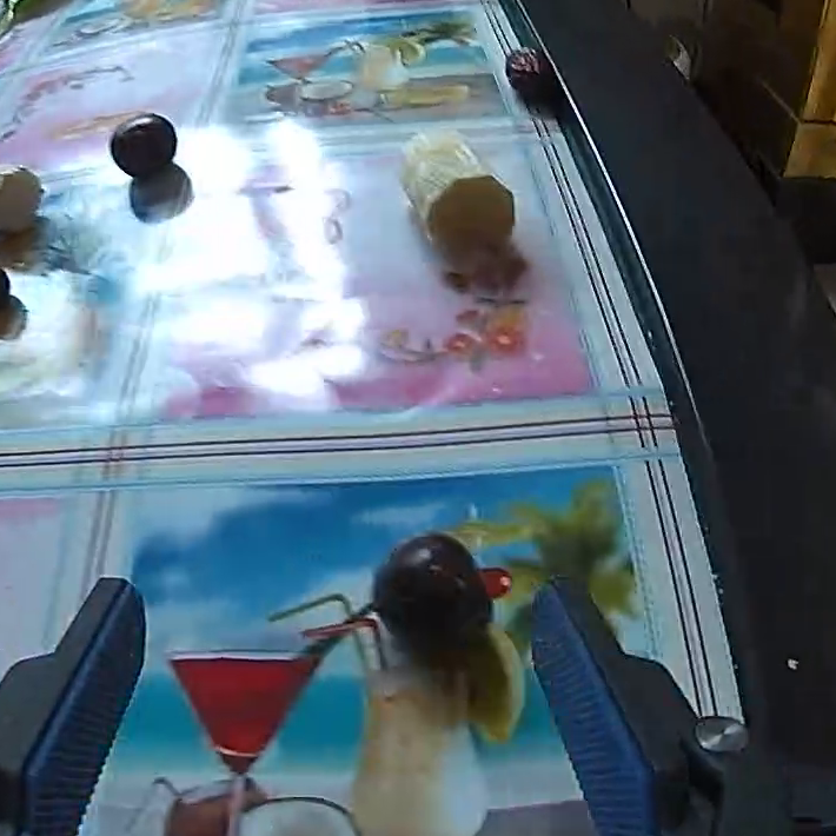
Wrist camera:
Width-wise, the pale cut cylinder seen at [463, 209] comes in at 28 mm.
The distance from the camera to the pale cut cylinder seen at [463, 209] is 222 mm.
